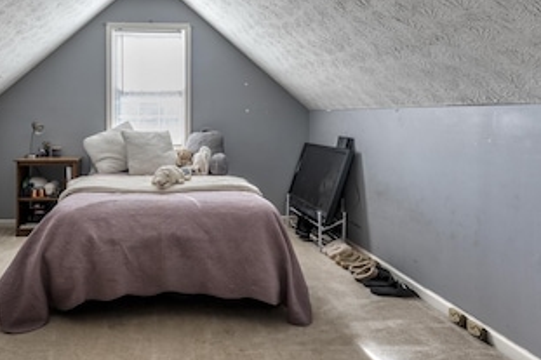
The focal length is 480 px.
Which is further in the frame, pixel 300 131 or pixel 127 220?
pixel 300 131

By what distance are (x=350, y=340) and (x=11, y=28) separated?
273 centimetres

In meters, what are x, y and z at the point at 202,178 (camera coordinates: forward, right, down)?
(3.38, -0.49, -0.02)

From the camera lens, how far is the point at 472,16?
183cm

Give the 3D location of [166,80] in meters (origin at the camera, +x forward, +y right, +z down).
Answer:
(4.70, -1.07, -1.01)

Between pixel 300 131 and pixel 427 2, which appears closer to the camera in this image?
pixel 427 2

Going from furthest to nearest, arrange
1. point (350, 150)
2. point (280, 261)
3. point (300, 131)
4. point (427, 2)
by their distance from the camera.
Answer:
1. point (300, 131)
2. point (350, 150)
3. point (280, 261)
4. point (427, 2)

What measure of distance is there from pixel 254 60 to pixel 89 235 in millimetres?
2757

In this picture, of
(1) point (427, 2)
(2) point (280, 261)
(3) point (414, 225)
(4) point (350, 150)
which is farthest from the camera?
(4) point (350, 150)

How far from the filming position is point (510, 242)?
7.98ft

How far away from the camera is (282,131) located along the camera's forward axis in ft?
16.3

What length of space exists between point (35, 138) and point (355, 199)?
3022mm

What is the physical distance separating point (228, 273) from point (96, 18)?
122 inches

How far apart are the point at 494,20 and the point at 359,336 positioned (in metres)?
1.56

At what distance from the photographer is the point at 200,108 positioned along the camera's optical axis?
15.7 feet

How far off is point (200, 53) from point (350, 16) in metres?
2.57

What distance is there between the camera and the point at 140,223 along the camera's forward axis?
2.56 metres

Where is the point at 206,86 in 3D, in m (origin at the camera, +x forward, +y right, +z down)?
(4.76, -0.67, -0.95)

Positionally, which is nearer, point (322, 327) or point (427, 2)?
point (427, 2)

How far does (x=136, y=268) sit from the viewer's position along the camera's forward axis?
2.55 meters

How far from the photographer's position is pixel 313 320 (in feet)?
8.89

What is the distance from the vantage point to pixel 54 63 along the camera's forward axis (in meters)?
4.36

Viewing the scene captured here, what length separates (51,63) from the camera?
4355 millimetres
